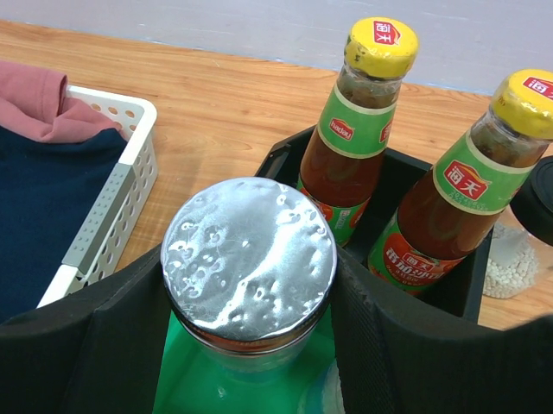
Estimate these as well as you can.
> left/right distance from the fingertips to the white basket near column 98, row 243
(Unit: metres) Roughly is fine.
left 0.10 m
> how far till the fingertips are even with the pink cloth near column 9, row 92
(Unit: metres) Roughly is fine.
0.17 m
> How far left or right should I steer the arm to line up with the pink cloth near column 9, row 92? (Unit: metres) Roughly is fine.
left 0.20 m
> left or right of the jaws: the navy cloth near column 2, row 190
left
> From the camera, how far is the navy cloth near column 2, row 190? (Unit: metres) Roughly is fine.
0.27 m
